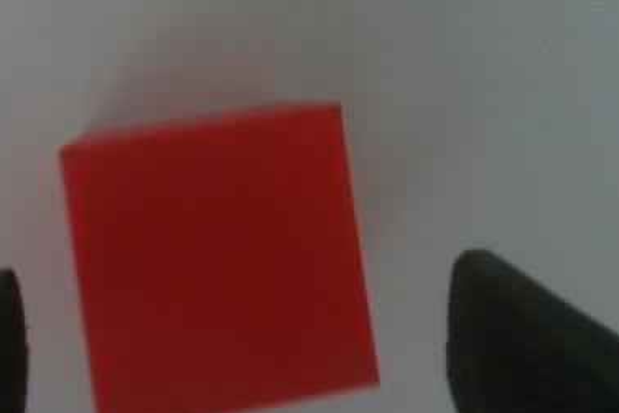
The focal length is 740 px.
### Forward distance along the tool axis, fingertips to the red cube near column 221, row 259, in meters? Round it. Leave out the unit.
0.02

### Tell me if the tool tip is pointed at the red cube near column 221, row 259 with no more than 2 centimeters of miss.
yes

